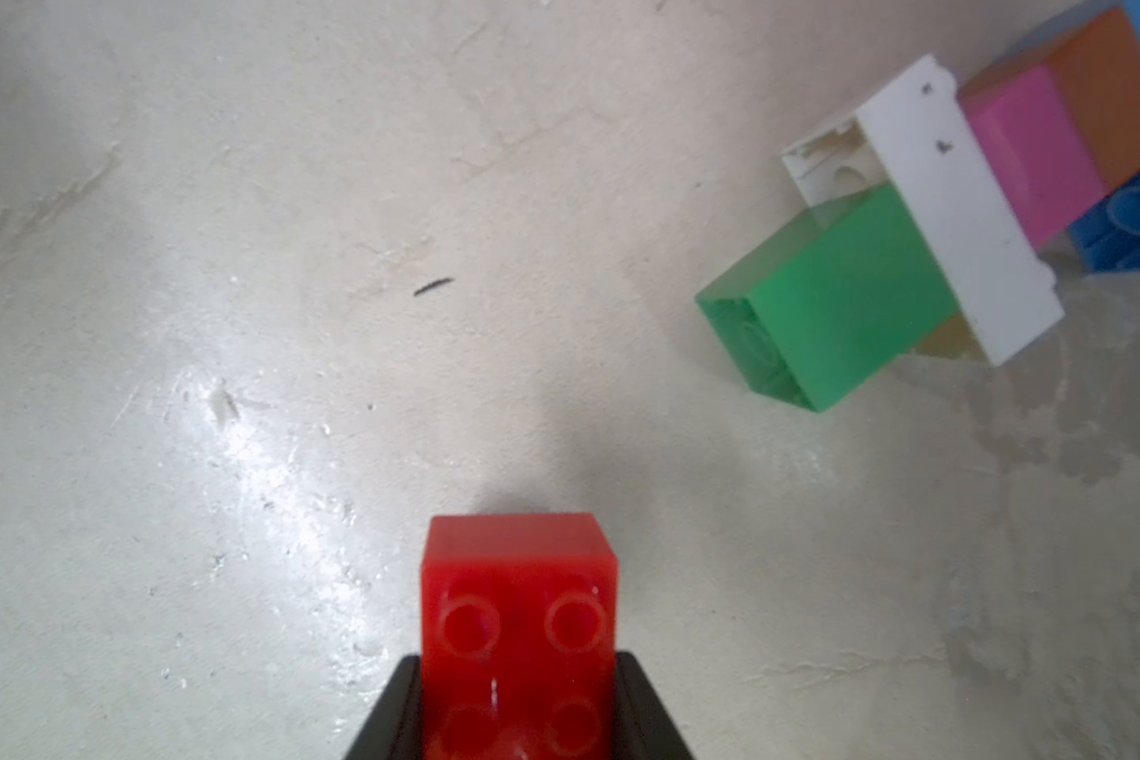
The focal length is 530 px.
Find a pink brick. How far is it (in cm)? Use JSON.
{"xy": [1025, 131], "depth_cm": 11.4}
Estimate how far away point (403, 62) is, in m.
0.136
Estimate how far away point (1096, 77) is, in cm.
11.3
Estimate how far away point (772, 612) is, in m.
0.161
